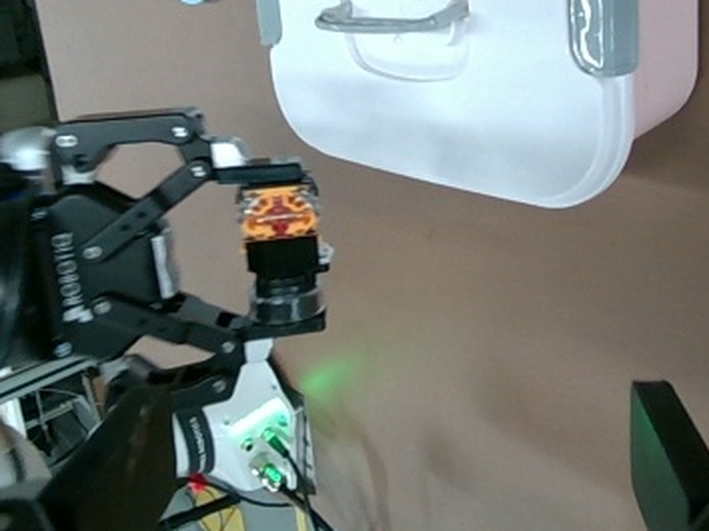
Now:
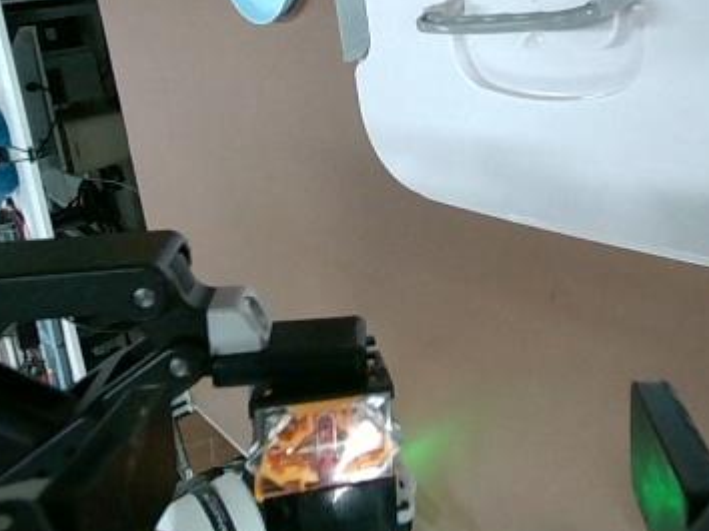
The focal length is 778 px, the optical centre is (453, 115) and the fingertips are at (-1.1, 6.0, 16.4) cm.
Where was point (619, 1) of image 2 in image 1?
[454, 14]
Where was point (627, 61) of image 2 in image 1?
[460, 56]
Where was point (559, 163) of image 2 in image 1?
[417, 127]
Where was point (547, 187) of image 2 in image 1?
[409, 144]
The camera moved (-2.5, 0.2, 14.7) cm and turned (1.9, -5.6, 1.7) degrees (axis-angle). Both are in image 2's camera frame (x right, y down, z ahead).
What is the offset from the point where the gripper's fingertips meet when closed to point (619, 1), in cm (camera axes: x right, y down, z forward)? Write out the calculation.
Same point in image 1: (454, 14)
Lens distortion: small
Without the rotation = (454, 14) rotated by (-1.9, 5.6, -1.7) degrees = (528, 39)
Disparity in x = 528 - 619 = -91 px
Pixels from centre = 528 - 453 = 75 px
Depth = (focal length · move right - pixels from centre · move ahead) / disparity = (778 · (-2.5) - 75 · 14.7) / (-91) = (-1945 - 1102.5) / (-91) = -3047.5 / (-91) = 33.5 cm
Right of the camera = (x - centre x) · depth / focal length = (619 - 453) · 33.5 / 778 = 7.1 cm
Down from the camera = (y - centre y) · depth / focal length = (1 - 115) · 33.5 / 778 = -4.9 cm
From the fingertips = (right, down, depth) - fingertips = (7.1, -4.9, 33.5) - (-1.1, 6.0, 16.4) = (8.2, -10.9, 17.1) cm
Between the fingers? no
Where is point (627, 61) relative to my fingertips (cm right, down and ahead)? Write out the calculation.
Same point in image 1: (460, 56)
Lens distortion: small
Without the rotation = (460, 56) rotated by (-1.9, 5.6, -1.7) degrees = (535, 80)
Disparity in x = 535 - 627 = -92 px
Pixels from centre = 535 - 453 = 82 px
Depth = (focal length · move right - pixels from centre · move ahead) / disparity = (778 · (-2.5) - 82 · 14.7) / (-92) = (-1945 - 1205.4) / (-92) = -3150.4 / (-92) = 34.2 cm
Right of the camera = (x - centre x) · depth / focal length = (627 - 453) · 34.2 / 778 = 7.6 cm
Down from the camera = (y - centre y) · depth / focal length = (61 - 115) · 34.2 / 778 = -2.4 cm
From the fingertips = (right, down, depth) - fingertips = (7.6, -2.4, 34.2) - (-1.1, 6.0, 16.4) = (8.7, -8.4, 17.8) cm
Between the fingers? no
